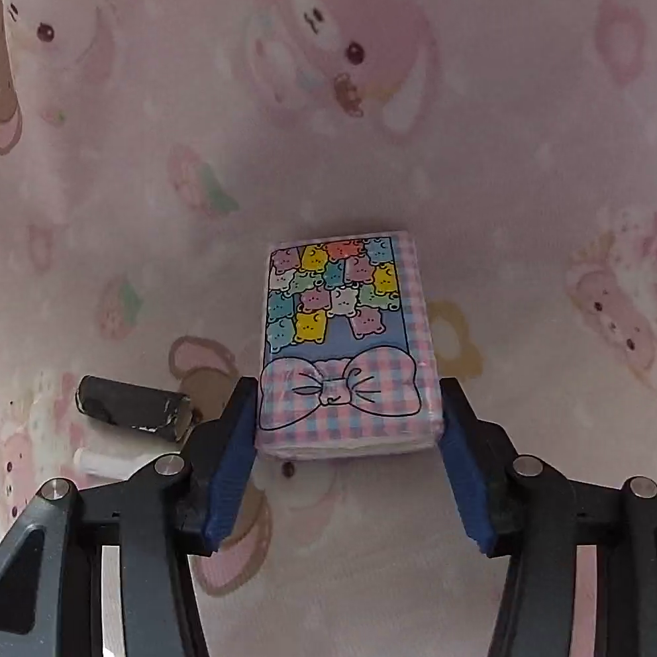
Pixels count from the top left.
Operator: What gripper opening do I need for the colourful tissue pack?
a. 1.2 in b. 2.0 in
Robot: b.
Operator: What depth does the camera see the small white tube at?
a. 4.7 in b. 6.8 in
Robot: a.
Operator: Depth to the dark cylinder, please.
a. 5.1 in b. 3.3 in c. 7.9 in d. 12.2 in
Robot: a.
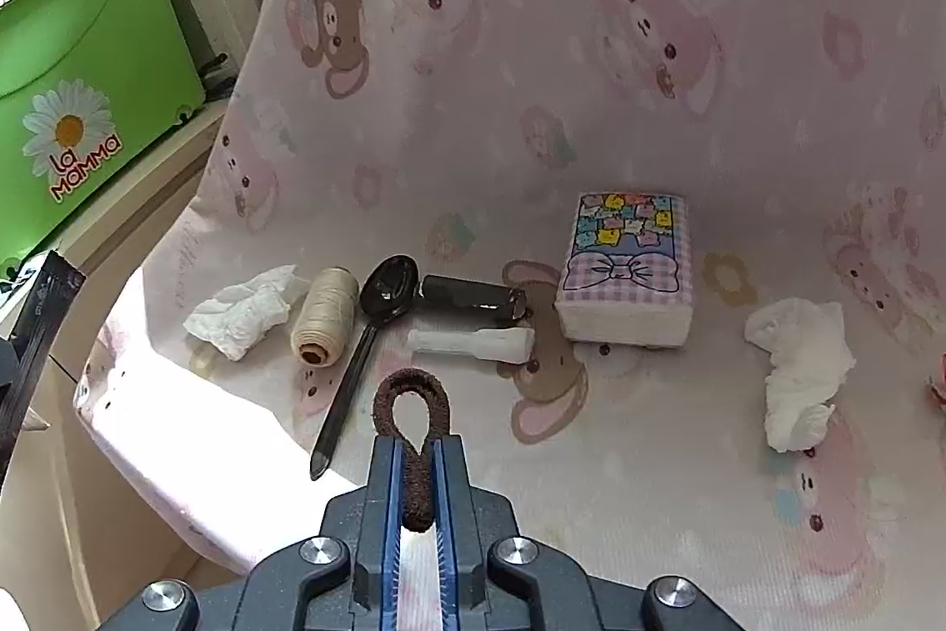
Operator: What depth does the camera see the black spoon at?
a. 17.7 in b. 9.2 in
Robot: b.
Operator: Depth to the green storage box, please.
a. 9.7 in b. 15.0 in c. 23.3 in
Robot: b.
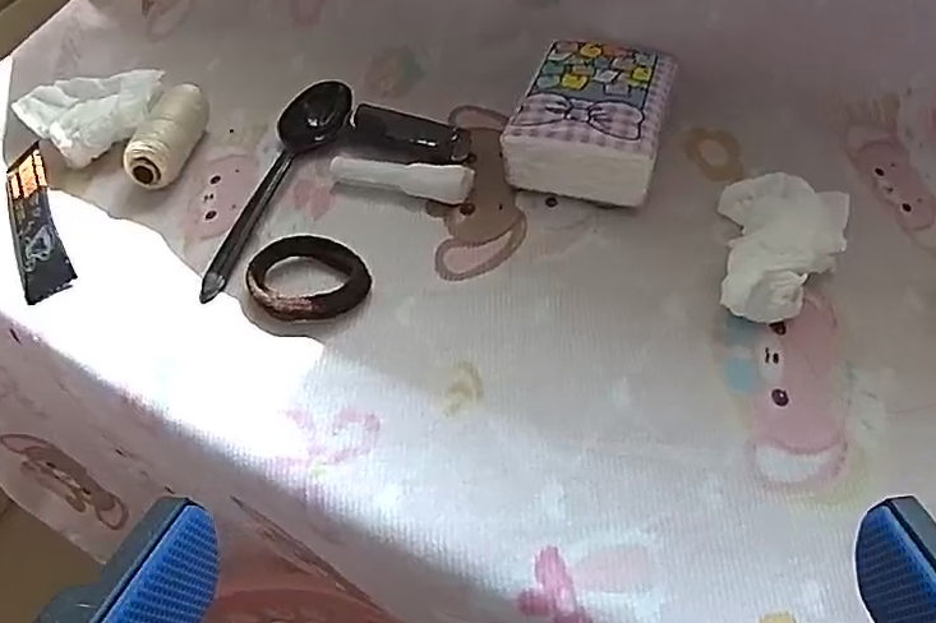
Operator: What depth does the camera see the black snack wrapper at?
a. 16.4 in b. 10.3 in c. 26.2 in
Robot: b.
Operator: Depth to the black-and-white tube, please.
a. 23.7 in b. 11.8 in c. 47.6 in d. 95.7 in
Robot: b.
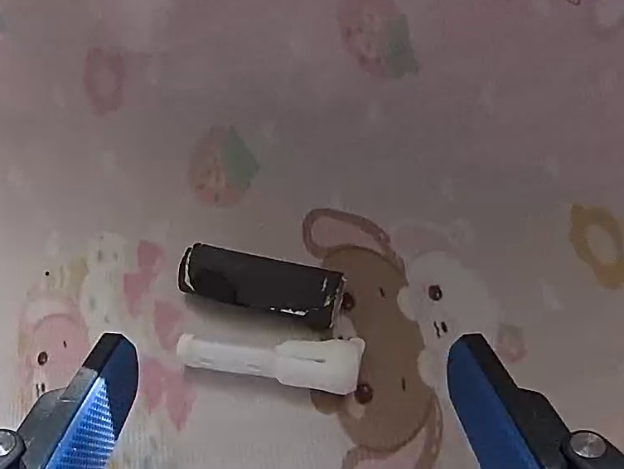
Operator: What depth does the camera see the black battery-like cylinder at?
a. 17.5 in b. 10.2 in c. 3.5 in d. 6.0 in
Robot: d.
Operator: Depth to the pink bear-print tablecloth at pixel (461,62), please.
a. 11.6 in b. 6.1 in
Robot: b.
